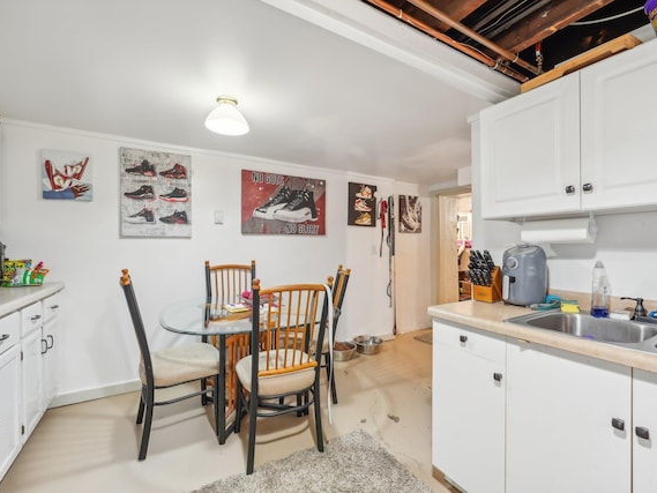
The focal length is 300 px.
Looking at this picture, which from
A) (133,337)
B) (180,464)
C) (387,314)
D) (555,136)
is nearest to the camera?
(555,136)

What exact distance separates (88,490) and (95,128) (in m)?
2.43

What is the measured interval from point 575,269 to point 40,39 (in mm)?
2853

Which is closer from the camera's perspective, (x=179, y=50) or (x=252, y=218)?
(x=179, y=50)

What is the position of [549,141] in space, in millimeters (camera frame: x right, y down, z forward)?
(1100, -522, 1475)

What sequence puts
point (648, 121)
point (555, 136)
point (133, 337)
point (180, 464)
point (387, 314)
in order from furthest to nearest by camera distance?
point (387, 314) → point (133, 337) → point (180, 464) → point (555, 136) → point (648, 121)

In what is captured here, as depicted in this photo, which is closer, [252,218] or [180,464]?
[180,464]

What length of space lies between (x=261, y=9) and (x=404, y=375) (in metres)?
2.97

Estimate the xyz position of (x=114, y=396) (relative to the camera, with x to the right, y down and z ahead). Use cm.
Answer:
(-179, 126, 262)

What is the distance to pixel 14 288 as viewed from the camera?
2.16 meters

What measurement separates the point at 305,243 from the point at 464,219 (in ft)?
14.0

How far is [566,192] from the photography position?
1.42 meters

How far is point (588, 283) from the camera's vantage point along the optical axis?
1.58 m

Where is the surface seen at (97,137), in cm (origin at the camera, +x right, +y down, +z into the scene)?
(-190, -90, 258)

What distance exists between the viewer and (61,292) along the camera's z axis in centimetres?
248

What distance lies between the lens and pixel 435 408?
1588 millimetres

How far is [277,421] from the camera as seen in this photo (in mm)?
2217

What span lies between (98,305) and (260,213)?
1597mm

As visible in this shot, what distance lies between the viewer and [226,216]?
3.08 meters

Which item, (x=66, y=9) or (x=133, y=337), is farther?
(x=133, y=337)

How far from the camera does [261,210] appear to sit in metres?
3.24

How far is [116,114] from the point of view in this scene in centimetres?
220

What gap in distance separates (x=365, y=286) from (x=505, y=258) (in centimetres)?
228
